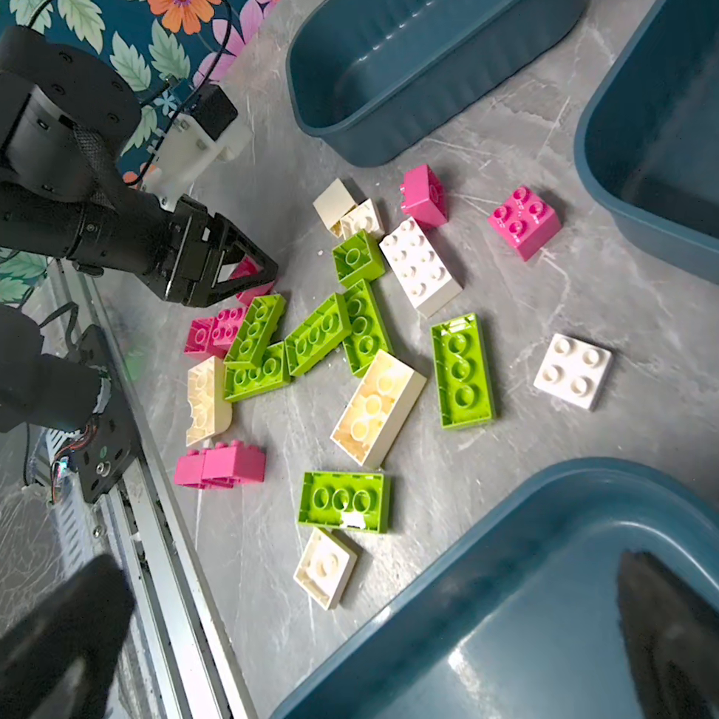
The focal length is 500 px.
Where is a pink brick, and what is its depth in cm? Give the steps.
Pixel: (233, 465)
Edges: (203, 464), (265, 464)
Apparent size = 265 − 203 = 62 px
Real size ≈ 4.5 cm
Distance = focal length × real size ÷ apparent size = 500 × 4.5 ÷ 62 = 36.3 cm
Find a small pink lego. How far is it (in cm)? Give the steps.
Pixel: (524, 222)
Edges: (507, 202), (545, 242)
Apparent size = √((545 − 507)² + (242 − 202)²) = 55 px
Real size ≈ 3.4 cm
Distance = focal length × real size ÷ apparent size = 500 × 3.4 ÷ 55 = 30.9 cm
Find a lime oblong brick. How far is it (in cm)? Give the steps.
Pixel: (460, 357)
Edges: (451, 319), (469, 425)
Apparent size = √((469 − 451)² + (425 − 319)²) = 108 px
Real size ≈ 6.4 cm
Distance = focal length × real size ÷ apparent size = 500 × 6.4 ÷ 108 = 29.6 cm
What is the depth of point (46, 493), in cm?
50.9
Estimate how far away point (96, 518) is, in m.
0.453
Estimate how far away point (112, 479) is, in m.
0.456
